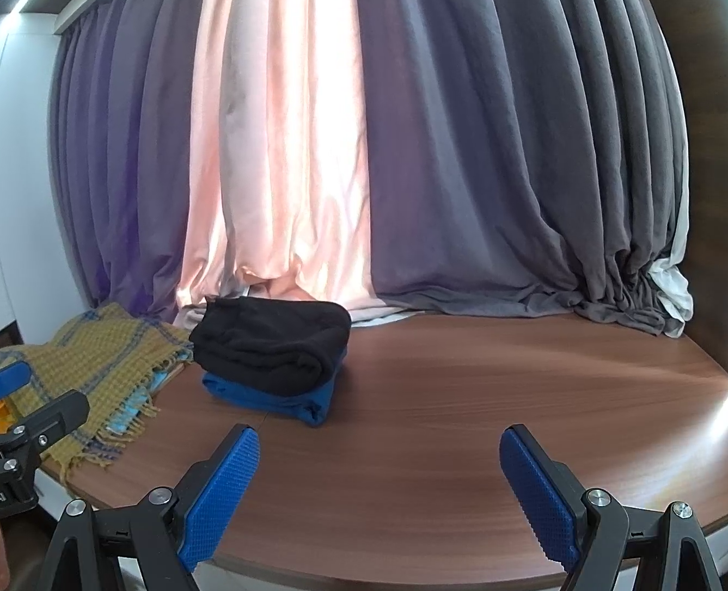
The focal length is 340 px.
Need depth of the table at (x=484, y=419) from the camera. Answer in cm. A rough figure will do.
43 centimeters from the camera.
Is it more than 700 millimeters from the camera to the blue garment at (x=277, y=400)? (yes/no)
No
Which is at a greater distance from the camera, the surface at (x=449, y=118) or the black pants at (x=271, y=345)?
That's the surface at (x=449, y=118).
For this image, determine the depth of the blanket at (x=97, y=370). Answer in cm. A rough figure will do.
Somewhere near 59 centimeters.
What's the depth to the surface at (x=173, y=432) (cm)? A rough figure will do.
I'd say 46 centimeters.
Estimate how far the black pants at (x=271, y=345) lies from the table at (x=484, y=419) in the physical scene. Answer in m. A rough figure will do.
~0.33 meters
